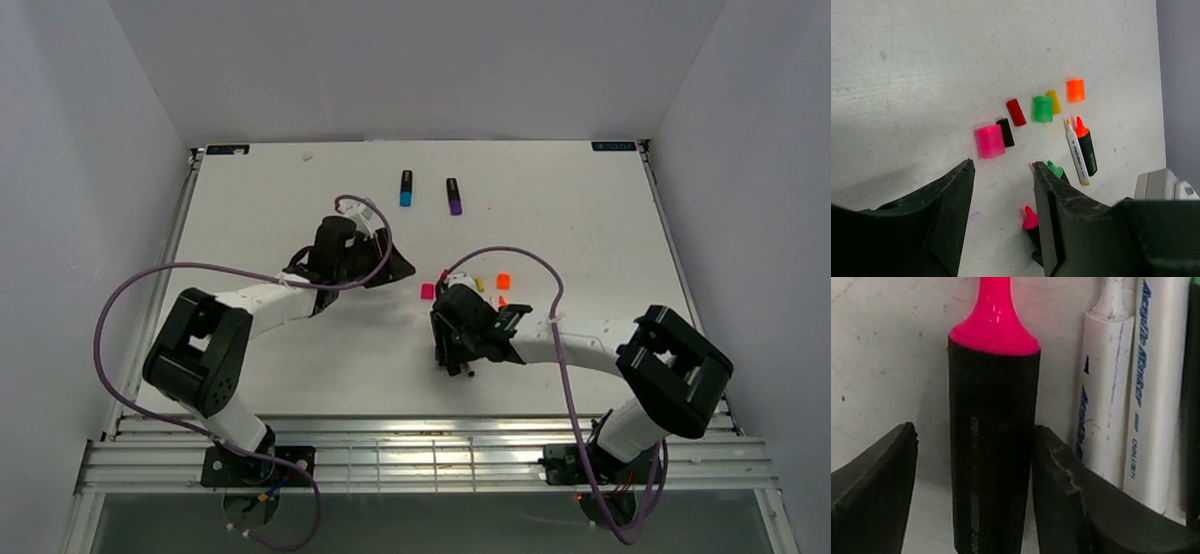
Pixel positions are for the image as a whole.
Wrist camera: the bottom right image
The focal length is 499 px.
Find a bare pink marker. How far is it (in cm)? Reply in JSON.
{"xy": [994, 415], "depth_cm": 13.4}
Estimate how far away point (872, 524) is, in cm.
10.5
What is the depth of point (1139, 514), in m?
0.085
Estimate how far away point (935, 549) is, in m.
0.176
